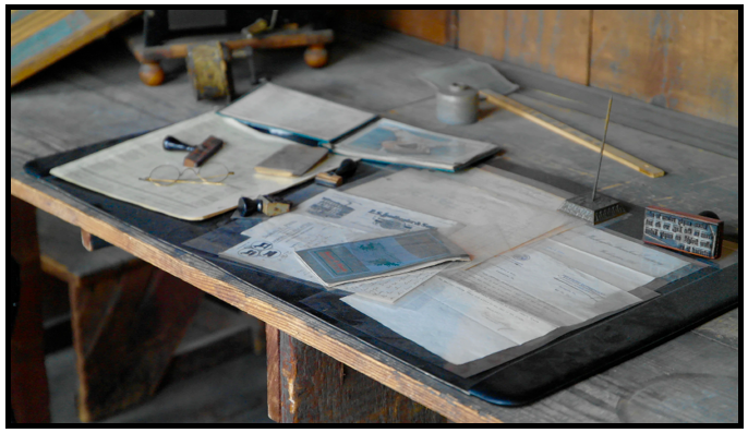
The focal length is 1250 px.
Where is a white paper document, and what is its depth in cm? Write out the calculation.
Position in the image: (520, 296)
Endpoints: (357, 309), (684, 263)
Apparent size = sqrt((684 - 357)**2 + (309 - 263)**2) = 330 px
Real size ~ 32.6 cm
Depth = focal length * real size / apparent size = 1250 * 32.6 / 330 = 123.5 cm
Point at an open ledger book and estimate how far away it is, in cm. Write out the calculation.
Position in the image: (184, 195)
Endpoints: (56, 176), (344, 158)
Apparent size = sqrt((344 - 56)**2 + (176 - 158)**2) = 289 px
Real size ~ 35.8 cm
Depth = focal length * real size / apparent size = 1250 * 35.8 / 289 = 154.8 cm
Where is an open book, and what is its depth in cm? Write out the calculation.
Position in the image: (352, 131)
Endpoints: (226, 107), (494, 153)
Apparent size = sqrt((494 - 226)**2 + (153 - 107)**2) = 272 px
Real size ~ 35.9 cm
Depth = focal length * real size / apparent size = 1250 * 35.9 / 272 = 165.0 cm
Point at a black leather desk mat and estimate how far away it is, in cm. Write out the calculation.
Position in the image: (483, 385)
Endpoints: (25, 167), (728, 309)
Apparent size = sqrt((728 - 25)**2 + (309 - 167)**2) = 717 px
Real size ~ 68.4 cm
Depth = focal length * real size / apparent size = 1250 * 68.4 / 717 = 119.2 cm
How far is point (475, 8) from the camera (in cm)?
206.9
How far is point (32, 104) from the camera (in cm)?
185.9
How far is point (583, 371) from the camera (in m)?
1.132
